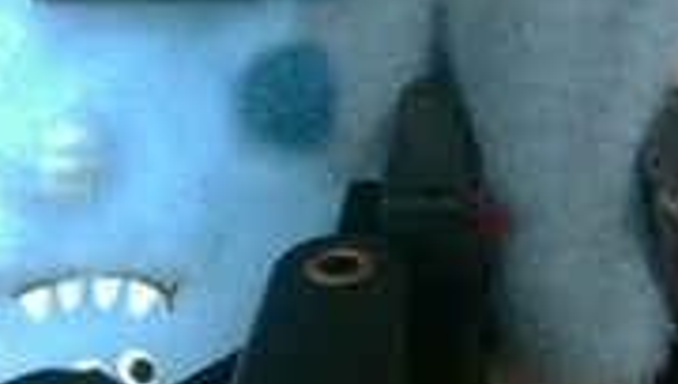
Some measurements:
deeper of pixel (84, 190) and pixel (382, 306)	pixel (84, 190)
deeper of pixel (32, 144) and pixel (404, 246)	pixel (32, 144)
pixel (604, 344) distance to camera (m)	0.077
point-to-point distance pixel (604, 344)–pixel (84, 190) (m)	0.058
pixel (495, 310) depth (m)	0.083
pixel (423, 205) depth estimate (m)	0.073
